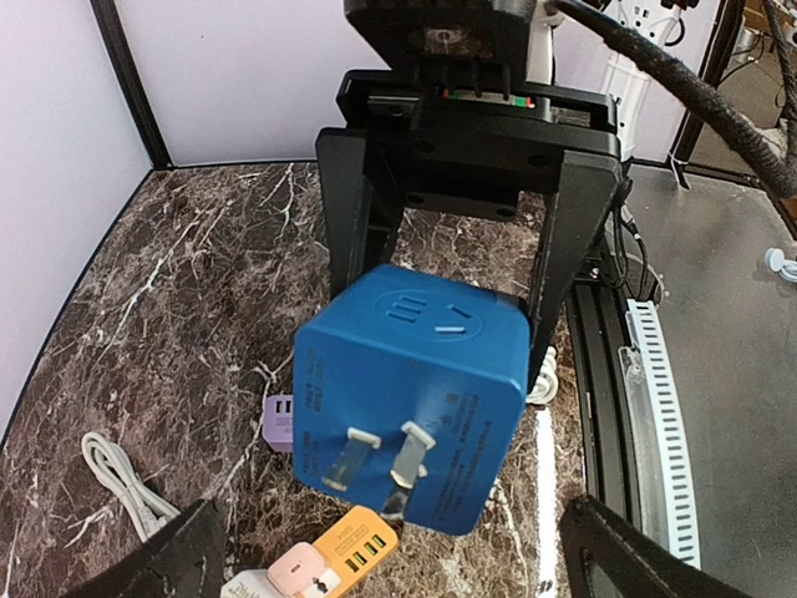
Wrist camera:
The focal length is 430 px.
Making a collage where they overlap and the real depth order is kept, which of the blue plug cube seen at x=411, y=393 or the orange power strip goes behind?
The orange power strip
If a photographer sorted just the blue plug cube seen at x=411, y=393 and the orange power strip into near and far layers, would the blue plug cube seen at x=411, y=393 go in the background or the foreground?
The foreground
